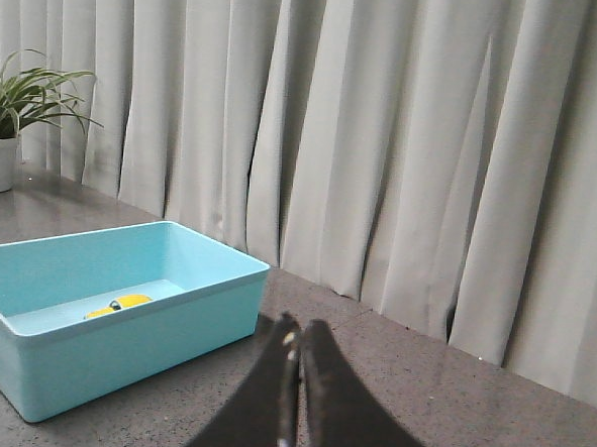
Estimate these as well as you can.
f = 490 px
What's the depth of the blue box at (118, 341) in this frame in mm?
Answer: Depth: 512 millimeters.
Is the spot at pixel (357, 39) in front of the spot at pixel (37, 53), as seen from the camera? Reply YES or NO.
Answer: YES.
Which of these two is further from the camera: the spot at pixel (129, 380), the spot at pixel (439, 48)?
Answer: The spot at pixel (439, 48) is more distant.
Need depth of the spot at pixel (211, 29) from the camera. [mm]
Answer: 979 millimeters.
More than 400 millimeters between the camera and the spot at pixel (396, 65)? Reply YES or NO.
Answer: YES.
Find the distance between the blue box at (118, 341) and the spot at pixel (439, 48). [mm]
Answer: It's about 543 millimeters.
